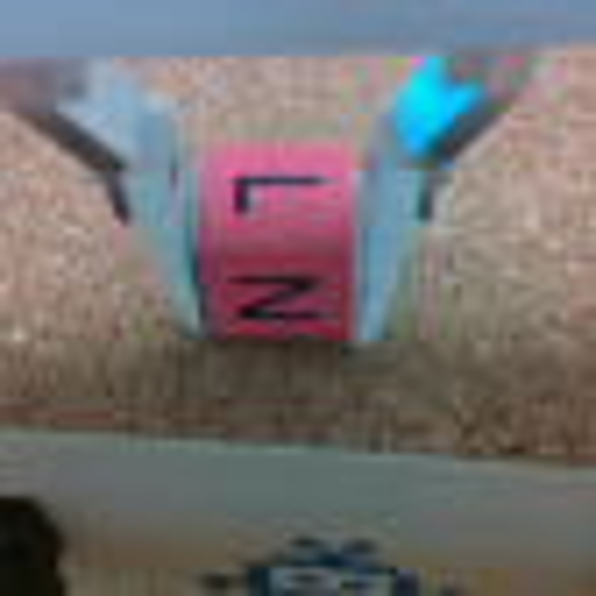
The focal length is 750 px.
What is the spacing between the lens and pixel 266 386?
0.183 metres

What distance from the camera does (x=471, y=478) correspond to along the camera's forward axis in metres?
0.184

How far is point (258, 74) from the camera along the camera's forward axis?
24.3cm

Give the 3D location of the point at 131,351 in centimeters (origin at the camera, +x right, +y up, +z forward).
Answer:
(-4.4, -1.3, 18.9)

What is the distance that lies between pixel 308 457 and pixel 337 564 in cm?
7.8

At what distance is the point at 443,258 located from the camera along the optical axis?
0.204 meters

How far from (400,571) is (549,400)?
0.092m

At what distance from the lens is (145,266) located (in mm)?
202

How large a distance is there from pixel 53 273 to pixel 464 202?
0.383 ft

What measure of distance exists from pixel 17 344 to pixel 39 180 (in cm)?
5.6

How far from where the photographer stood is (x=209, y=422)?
0.585 ft

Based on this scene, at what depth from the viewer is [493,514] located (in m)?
0.200

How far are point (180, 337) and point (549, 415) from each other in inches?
3.64

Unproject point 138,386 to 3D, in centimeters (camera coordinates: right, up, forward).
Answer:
(-4.1, -2.2, 18.3)

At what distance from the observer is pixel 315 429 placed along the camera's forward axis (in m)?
0.177

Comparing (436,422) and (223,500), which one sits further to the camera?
(223,500)

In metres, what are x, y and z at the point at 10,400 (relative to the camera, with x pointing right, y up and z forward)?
(-0.071, -0.025, 0.181)

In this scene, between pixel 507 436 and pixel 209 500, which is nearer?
pixel 507 436

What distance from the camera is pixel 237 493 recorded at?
0.660ft

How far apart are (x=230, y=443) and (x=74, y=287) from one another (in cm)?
6.2

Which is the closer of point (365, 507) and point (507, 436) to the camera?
point (507, 436)
